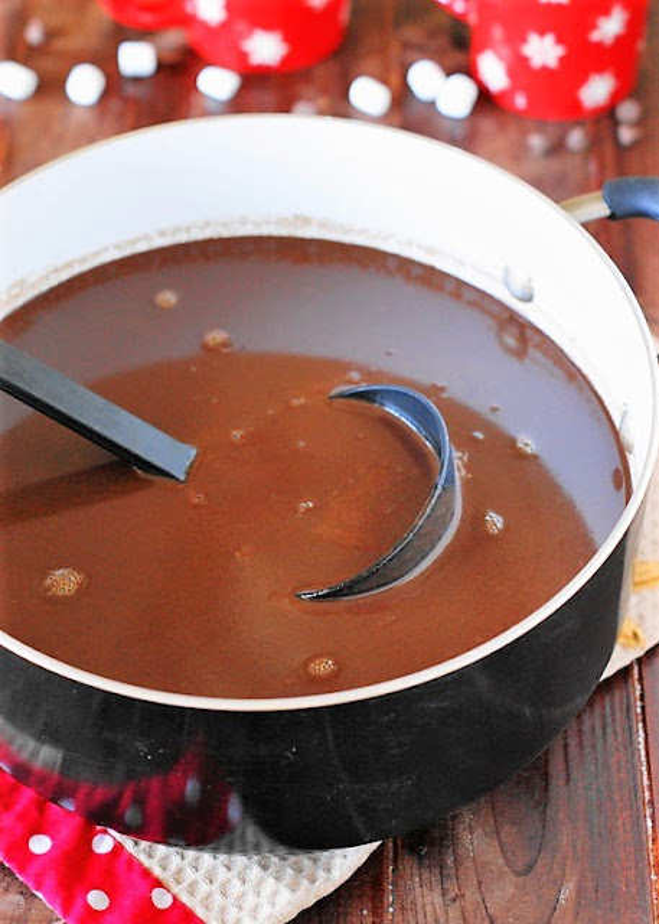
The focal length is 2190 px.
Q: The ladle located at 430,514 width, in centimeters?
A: The ladle located at 430,514: about 7.2 cm.
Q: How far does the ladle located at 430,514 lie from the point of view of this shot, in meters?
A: The camera is 0.814 m from the ladle located at 430,514.
